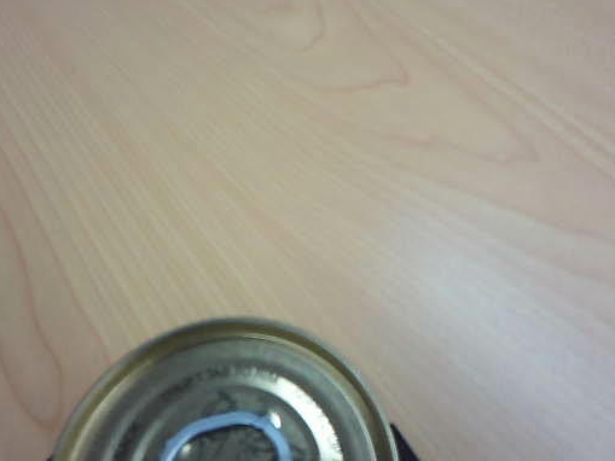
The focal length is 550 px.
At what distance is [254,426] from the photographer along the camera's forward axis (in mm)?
89

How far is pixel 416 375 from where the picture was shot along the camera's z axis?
0.593ft

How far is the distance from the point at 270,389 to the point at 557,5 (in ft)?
0.935

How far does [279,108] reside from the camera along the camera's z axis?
26.8 cm

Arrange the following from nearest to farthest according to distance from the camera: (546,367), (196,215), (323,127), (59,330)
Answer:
(546,367), (59,330), (196,215), (323,127)

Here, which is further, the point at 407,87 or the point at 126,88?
the point at 126,88

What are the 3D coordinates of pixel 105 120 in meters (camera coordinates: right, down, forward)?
(-0.101, -0.055, 0.274)

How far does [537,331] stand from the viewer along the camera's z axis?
187 mm

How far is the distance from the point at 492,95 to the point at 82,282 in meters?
0.198

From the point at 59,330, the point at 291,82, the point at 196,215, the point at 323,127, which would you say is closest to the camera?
the point at 59,330

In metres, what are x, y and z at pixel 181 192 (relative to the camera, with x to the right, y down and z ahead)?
(-0.055, -0.017, 0.240)

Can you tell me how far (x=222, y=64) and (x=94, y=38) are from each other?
87mm

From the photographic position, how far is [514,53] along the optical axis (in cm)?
27.5

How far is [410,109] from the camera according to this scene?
258 mm

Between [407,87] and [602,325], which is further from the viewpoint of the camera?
[407,87]

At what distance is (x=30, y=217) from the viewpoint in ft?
0.782

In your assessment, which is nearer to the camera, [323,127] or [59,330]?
[59,330]

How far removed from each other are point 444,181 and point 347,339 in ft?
0.269

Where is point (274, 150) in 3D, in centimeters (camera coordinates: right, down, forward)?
(-1.5, -3.7, 25.0)

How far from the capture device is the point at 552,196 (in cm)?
22.0

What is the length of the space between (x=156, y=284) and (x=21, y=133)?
0.415 feet

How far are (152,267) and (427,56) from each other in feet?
0.563

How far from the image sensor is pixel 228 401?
0.302 feet
